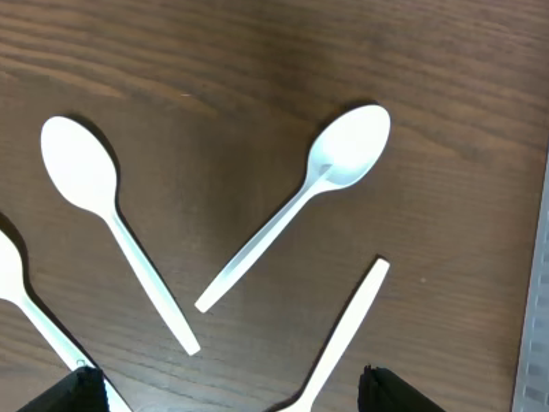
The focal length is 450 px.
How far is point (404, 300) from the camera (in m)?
0.279
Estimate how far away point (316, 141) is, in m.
0.281
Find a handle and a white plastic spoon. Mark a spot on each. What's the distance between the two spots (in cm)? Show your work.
Handle: pixel (149, 279), depth ~ 27.7 cm
White plastic spoon: pixel (80, 166), depth ~ 27.4 cm
Offset across the image ~ 8.2 cm
Depth offset = 27.7 - 27.4 = 0.3 cm
Straight-line distance = sqrt(offset across the image**2 + depth offset**2) = sqrt(8.2**2 + 0.3**2) = 8.2 cm
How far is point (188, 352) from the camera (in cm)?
27.4
